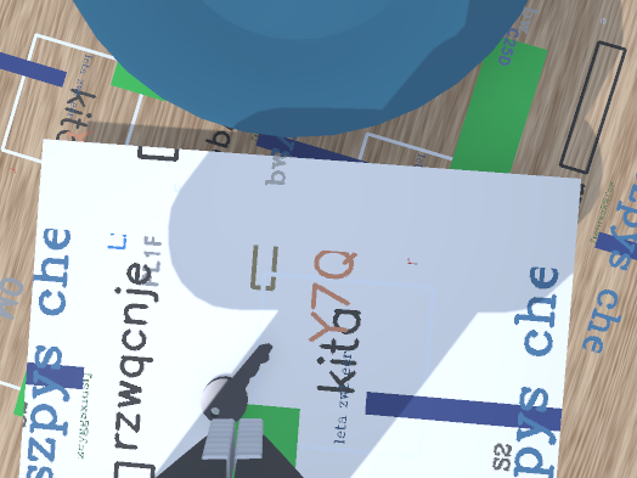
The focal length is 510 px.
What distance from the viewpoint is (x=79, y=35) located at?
215 mm

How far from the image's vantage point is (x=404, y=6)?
0.711 ft

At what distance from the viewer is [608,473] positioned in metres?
0.243

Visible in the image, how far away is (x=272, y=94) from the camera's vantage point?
0.682 ft

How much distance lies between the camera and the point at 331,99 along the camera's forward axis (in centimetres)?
20.9

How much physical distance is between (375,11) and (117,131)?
0.126 m

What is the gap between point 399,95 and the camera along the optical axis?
20.7 cm

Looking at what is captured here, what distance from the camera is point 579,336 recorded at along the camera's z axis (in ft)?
0.781

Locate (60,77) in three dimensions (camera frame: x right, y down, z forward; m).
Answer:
(-0.117, -0.073, 0.215)

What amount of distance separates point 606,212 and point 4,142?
0.271 m

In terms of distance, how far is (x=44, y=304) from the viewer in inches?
7.67

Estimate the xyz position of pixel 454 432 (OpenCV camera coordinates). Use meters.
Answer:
(0.052, 0.075, 0.208)

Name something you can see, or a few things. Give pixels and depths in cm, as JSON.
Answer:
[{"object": "book", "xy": [344, 302], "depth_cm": 20.2}, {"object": "key", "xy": [232, 388], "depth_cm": 19.9}]
